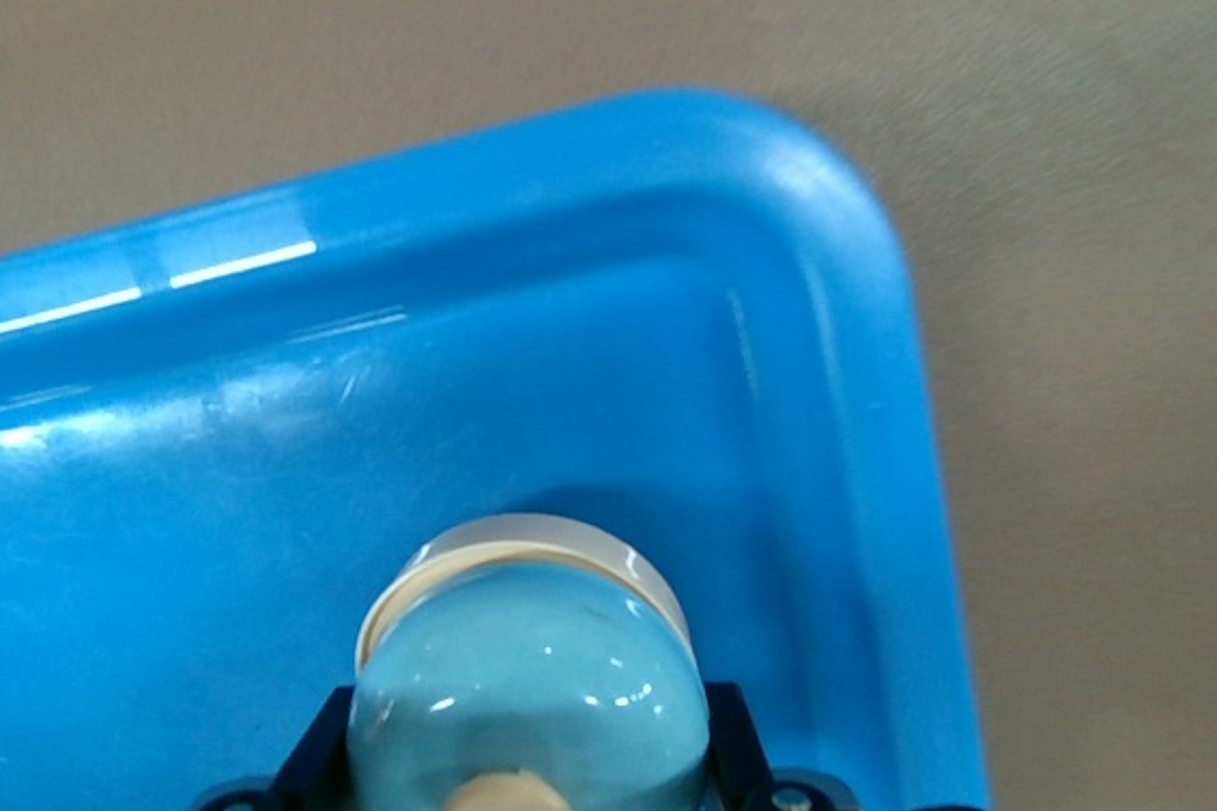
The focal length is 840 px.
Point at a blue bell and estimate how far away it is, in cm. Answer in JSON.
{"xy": [525, 743], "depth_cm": 12.1}
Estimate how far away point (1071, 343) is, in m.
0.150
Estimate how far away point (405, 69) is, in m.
0.155
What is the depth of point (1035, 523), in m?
0.157
